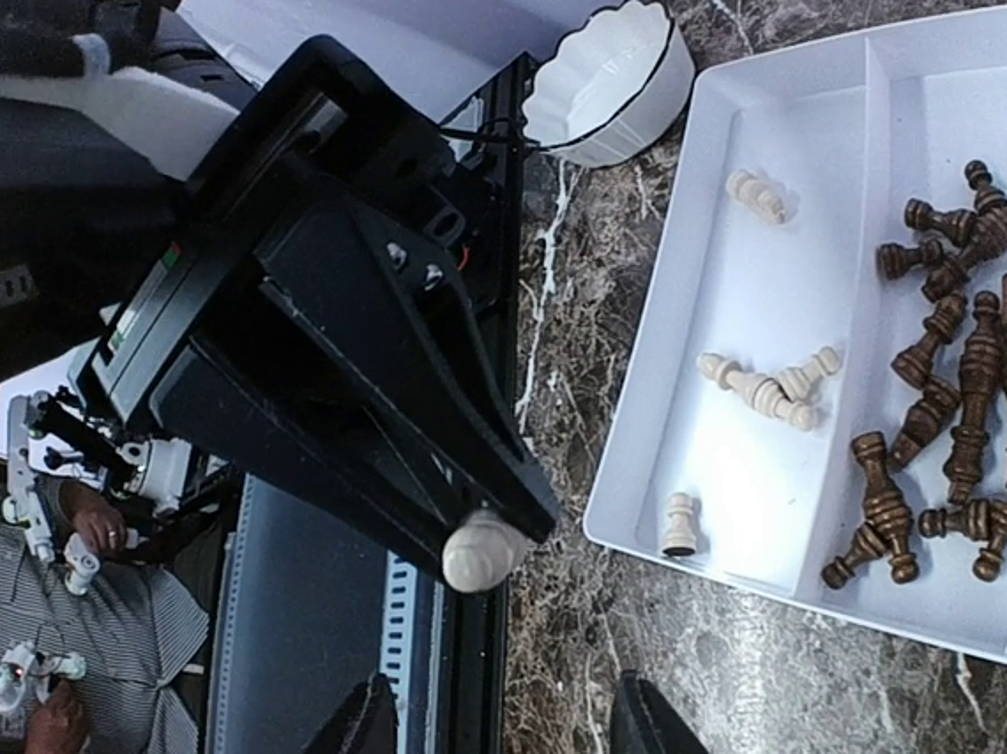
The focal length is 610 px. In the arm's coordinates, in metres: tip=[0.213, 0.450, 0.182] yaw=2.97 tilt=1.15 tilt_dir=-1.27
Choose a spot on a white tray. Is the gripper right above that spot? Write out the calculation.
White tray: at (868, 119)
Going straight down, the gripper lands at: (816, 679)
Error right in the picture ≈ 0.099 m
Error up in the picture ≈ 0.215 m
Picture right, in the arm's axes = (cos(yaw), sin(yaw)) = (cos(2.97), sin(2.97)) = (-0.985, 0.171)
Picture up, in the arm's axes = (-sin(yaw), cos(yaw)) = (-0.171, -0.985)
Move = error right × picture right + error up × picture up = 0.099 × (-0.985, 0.171) + 0.215 × (-0.171, -0.985) = (-0.134, -0.195) m
New position = tip + move = (0.213, 0.450) + (-0.134, -0.195) = (0.079, 0.255) m
Length of the move = √((-0.134)² + (-0.195)²) = 0.237 m
Lined up (within 0.02 m)? 0.237 ≥ 0.02, so no
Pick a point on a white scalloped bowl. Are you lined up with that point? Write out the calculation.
White scalloped bowl: at (617, 82)
Going straight down, the gripper lands at: (816, 679)
Error right in the picture ≈ -0.035 m
Error up in the picture ≈ 0.409 m
Picture right, in the arm's axes = (cos(yaw), sin(yaw)) = (cos(2.97), sin(2.97)) = (-0.985, 0.171)
Picture up, in the arm's axes = (-sin(yaw), cos(yaw)) = (-0.171, -0.985)
Move = error right × picture right + error up × picture up = -0.035 × (-0.985, 0.171) + 0.409 × (-0.171, -0.985) = (-0.035, -0.409) m
New position = tip + move = (0.213, 0.450) + (-0.035, -0.409) = (0.178, 0.041) m
Length of the move = √((-0.035)² + (-0.409)²) = 0.410 m
Lined up (within 0.02 m)? 0.410 ≥ 0.02, so no
